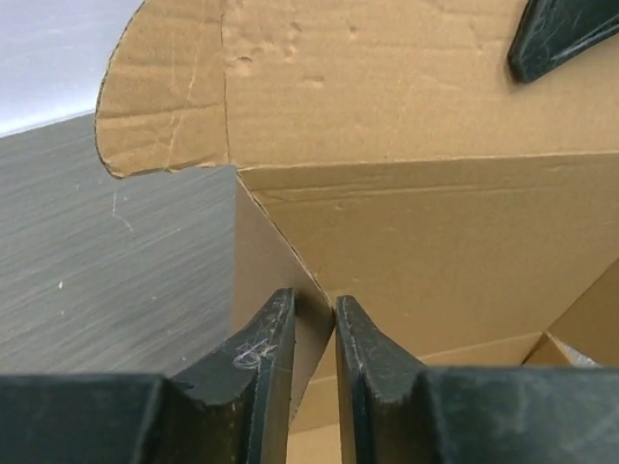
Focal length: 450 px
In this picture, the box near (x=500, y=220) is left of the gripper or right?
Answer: right
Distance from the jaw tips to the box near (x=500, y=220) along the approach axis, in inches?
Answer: 2.6
